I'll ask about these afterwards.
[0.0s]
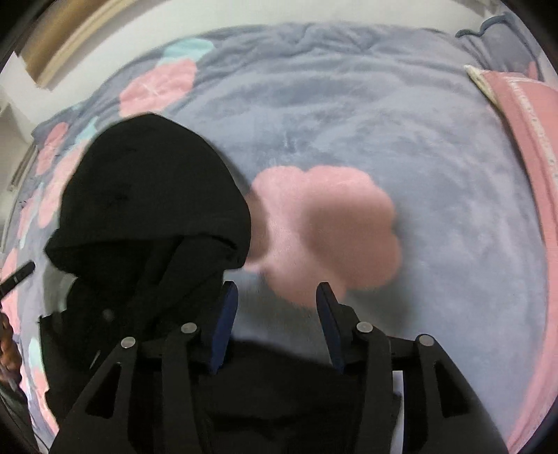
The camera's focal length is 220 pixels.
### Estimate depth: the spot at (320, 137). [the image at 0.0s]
Around 0.205 m.

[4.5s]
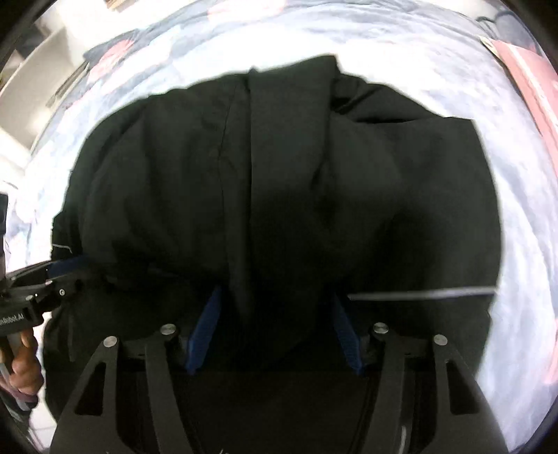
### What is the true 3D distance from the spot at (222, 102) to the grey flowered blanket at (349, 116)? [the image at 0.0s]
Around 0.166 m.

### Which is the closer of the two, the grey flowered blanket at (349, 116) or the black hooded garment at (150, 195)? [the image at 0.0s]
The black hooded garment.

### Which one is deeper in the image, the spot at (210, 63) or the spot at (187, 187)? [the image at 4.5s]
The spot at (210, 63).

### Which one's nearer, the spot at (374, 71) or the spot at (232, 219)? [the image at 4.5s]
The spot at (232, 219).

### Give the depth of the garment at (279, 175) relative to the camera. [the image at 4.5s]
Around 0.099 m.

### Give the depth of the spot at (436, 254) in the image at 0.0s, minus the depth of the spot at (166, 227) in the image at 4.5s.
0.047 m.

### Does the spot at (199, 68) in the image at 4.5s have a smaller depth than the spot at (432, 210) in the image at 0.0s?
No.

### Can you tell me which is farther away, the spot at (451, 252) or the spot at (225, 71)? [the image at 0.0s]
The spot at (225, 71).

